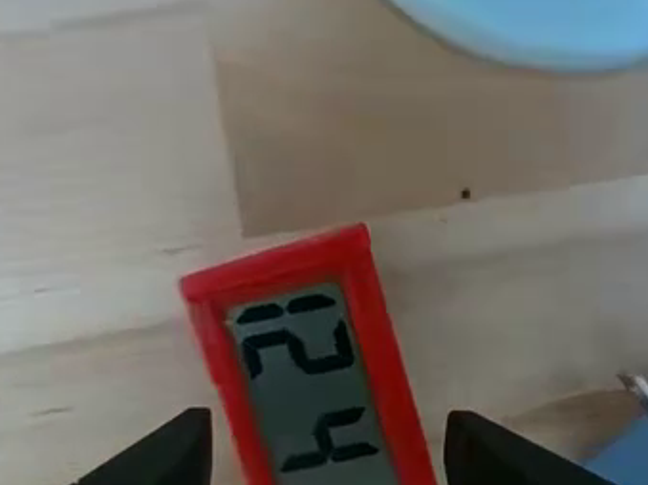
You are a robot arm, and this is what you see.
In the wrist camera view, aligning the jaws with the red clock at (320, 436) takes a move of 0.1 centimeters left and 0.3 centimeters down.
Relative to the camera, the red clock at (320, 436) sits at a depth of 11.5 centimeters.
